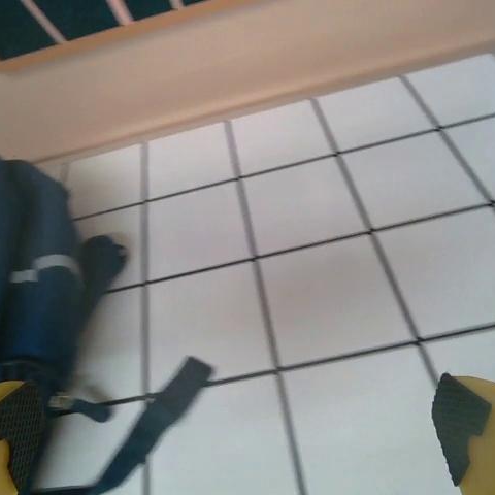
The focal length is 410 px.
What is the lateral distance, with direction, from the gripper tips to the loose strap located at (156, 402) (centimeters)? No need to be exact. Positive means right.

-5

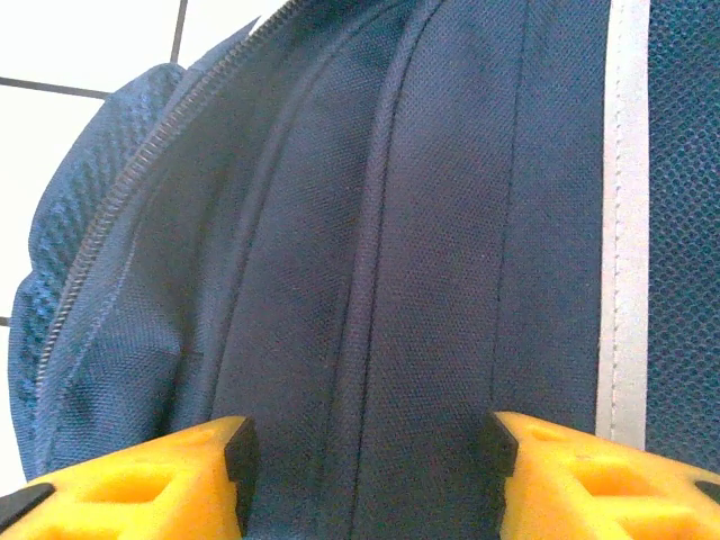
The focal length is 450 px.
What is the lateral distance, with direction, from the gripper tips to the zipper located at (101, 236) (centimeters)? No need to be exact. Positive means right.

-6

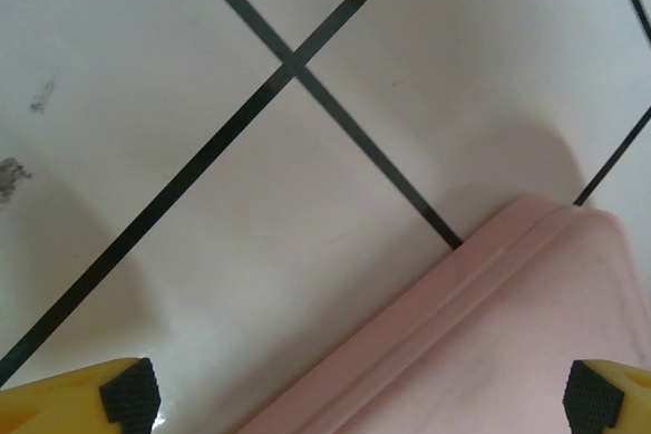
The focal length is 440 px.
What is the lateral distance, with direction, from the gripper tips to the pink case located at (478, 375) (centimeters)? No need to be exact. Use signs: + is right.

+3

